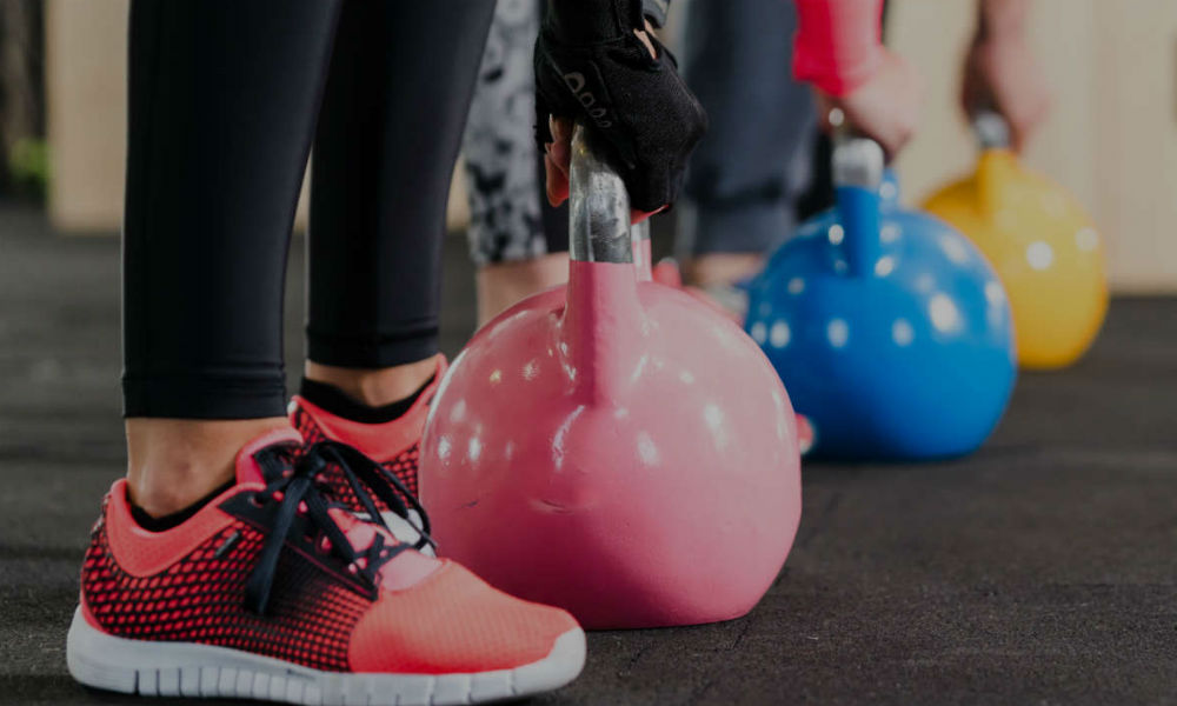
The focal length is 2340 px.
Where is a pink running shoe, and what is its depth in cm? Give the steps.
Pixel: (383, 450)
Edge pixels: (300, 395), (430, 551)
Apparent size = √((430 − 300)² + (551 − 395)²) = 203 px
Physical size ≈ 12.2 cm
Depth = focal length × physical size ÷ apparent size = 2340 × 12.2 ÷ 203 = 140.6 cm
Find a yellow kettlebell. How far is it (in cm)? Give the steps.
Pixel: (1030, 250)
Edge pixels: (973, 122), (1082, 353)
Apparent size = √((1082 − 973)² + (353 − 122)²) = 255 px
Physical size ≈ 26.4 cm
Depth = focal length × physical size ÷ apparent size = 2340 × 26.4 ÷ 255 = 242.3 cm
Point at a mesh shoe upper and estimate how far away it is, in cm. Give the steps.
Pixel: (300, 586)
Edge pixels: (88, 551), (572, 628)
Apparent size = √((572 − 88)² + (628 − 551)²) = 490 px
Physical size ≈ 24.5 cm
Depth = focal length × physical size ÷ apparent size = 2340 × 24.5 ÷ 490 = 117.0 cm
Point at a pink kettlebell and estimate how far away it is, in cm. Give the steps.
Pixel: (614, 440)
Edge pixels: (576, 130), (675, 624)
Apparent size = √((675 − 576)² + (624 − 130)²) = 504 px
Physical size ≈ 27.3 cm
Depth = focal length × physical size ÷ apparent size = 2340 × 27.3 ÷ 504 = 126.8 cm
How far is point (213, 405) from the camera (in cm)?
117.5
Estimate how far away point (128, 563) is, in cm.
118.6
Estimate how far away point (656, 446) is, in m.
1.258
